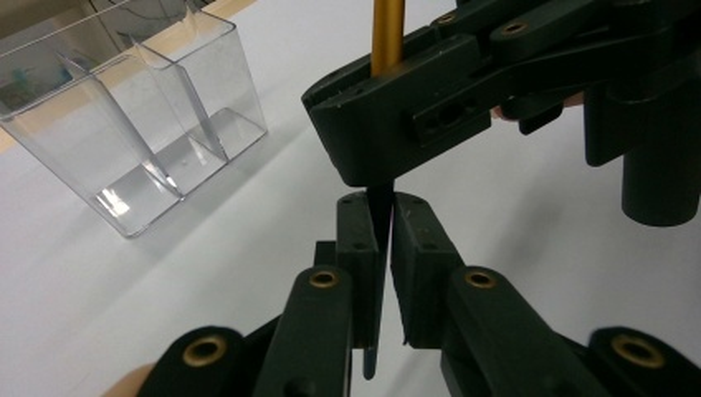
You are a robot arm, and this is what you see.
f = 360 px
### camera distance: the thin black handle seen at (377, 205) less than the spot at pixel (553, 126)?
Yes

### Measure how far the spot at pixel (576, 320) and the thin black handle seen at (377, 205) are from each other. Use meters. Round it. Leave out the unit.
0.15

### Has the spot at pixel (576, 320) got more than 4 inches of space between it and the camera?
Yes

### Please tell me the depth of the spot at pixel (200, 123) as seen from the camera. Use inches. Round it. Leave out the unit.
9

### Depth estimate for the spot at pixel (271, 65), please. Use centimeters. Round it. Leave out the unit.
34

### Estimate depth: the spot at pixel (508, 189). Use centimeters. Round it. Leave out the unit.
24

